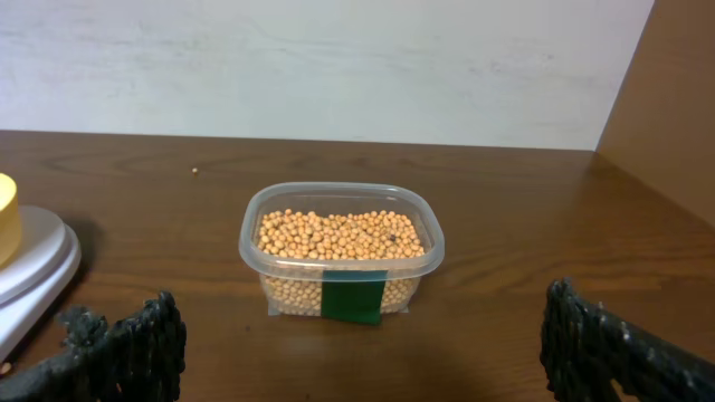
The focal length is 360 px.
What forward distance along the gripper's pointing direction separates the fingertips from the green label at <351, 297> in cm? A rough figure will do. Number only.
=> 14
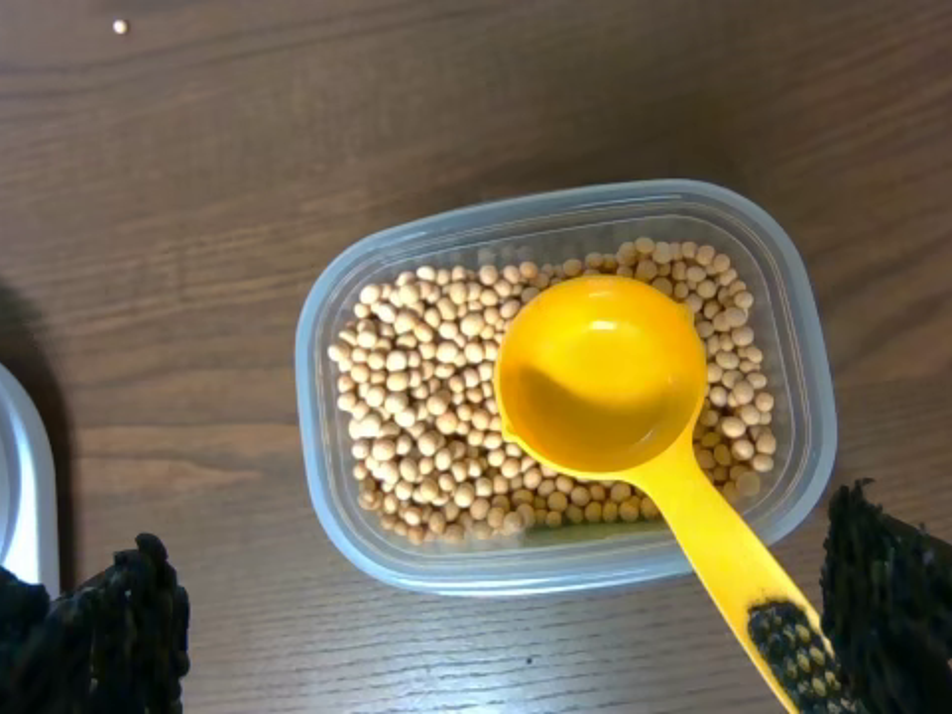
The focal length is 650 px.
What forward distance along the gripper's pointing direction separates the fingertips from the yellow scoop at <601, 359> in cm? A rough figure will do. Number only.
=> 12
